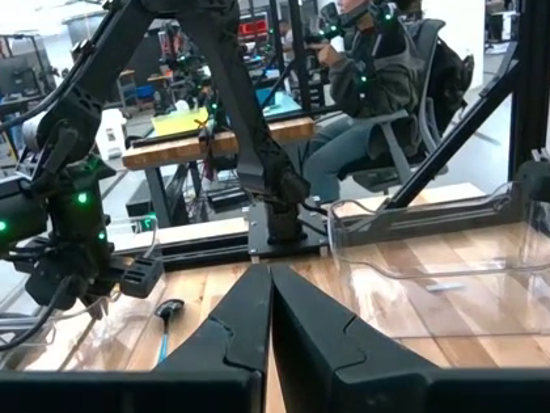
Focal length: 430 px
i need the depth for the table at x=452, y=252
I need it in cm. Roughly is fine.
approx. 62 centimetres
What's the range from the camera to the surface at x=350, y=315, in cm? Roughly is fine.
approx. 8 centimetres
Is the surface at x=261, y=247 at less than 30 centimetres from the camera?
no
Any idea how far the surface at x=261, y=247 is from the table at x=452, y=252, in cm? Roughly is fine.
approx. 28 centimetres
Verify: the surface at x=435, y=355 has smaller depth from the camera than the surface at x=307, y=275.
yes
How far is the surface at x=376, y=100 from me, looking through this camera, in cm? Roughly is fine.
approx. 168 centimetres
